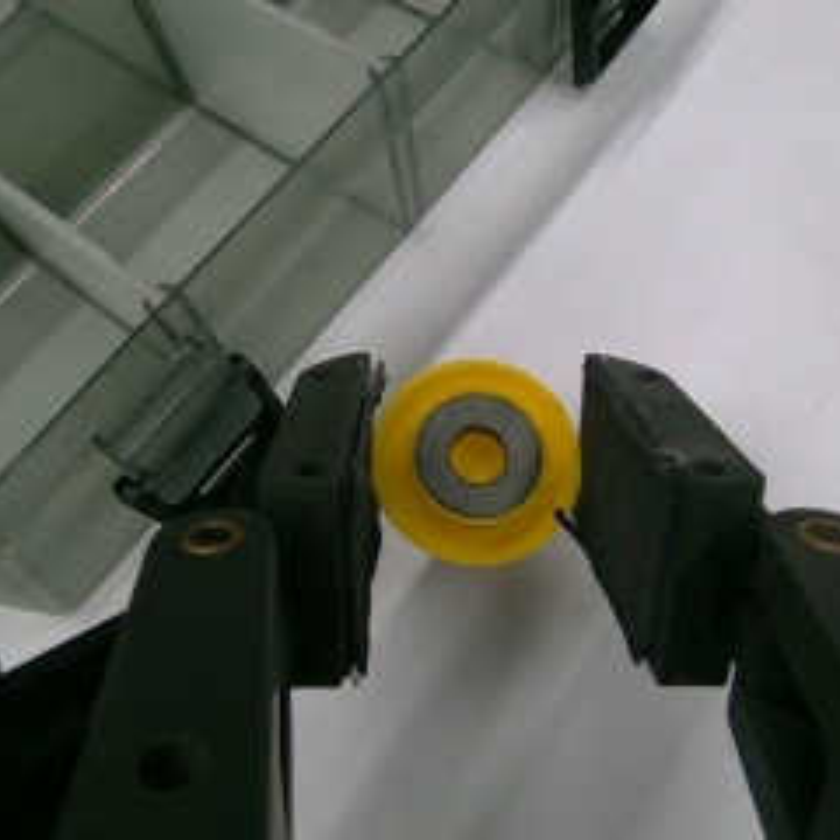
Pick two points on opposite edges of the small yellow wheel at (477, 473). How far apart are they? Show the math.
True span ≈ 2.6 cm
Edge pixels: (477, 362), (477, 565)
Apparent span = 565 - 362 = 203 px
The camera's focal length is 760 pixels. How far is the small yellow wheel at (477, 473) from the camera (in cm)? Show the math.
Distance from the camera = focal length * true span / apparent span = 760 * 2.6 / 203 = 9.7 cm
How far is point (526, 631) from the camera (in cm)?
12.2
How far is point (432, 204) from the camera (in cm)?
15.2
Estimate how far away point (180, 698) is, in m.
0.05
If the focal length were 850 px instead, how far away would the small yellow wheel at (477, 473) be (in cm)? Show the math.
Distance from the camera = focal length * true span / apparent span = 850 * 2.6 / 203 = 10.9 cm
